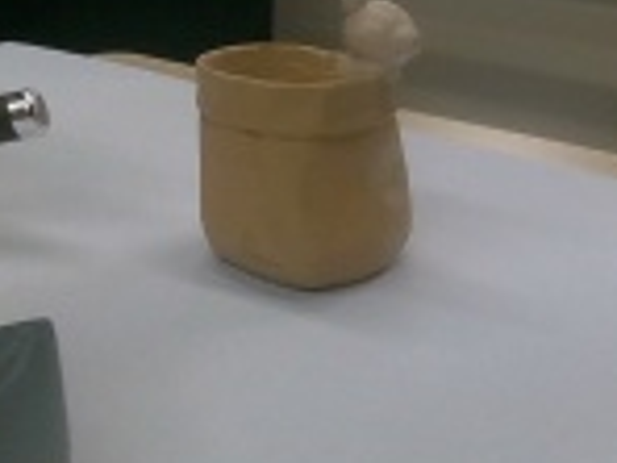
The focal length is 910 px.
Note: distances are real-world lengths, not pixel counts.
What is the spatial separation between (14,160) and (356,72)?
0.228 m

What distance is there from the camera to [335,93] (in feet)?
1.058

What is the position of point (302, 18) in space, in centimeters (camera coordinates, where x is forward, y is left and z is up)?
(183.5, 0.5, 41.8)

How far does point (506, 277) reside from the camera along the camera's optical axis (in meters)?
0.355

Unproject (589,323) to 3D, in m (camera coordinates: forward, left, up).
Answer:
(0.319, -0.103, -0.033)

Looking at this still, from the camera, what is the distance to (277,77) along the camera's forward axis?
0.387m

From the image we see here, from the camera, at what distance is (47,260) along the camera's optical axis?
38.0cm

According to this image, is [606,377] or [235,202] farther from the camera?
[235,202]

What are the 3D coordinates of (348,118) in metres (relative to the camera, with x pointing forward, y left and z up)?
(0.327, -0.015, 0.040)

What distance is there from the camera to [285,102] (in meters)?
0.322

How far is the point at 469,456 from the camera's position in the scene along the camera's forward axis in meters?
0.251

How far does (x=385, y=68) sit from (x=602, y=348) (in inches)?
5.03

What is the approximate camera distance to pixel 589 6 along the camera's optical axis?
58.76 inches

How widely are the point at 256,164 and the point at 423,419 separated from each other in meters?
0.117

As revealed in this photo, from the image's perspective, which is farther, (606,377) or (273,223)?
(273,223)

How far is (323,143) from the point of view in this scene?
327 millimetres

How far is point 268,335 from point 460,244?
0.109 m

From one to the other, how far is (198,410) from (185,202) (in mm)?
174

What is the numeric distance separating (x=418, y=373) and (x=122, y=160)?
0.824 feet

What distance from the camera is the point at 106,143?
0.515m
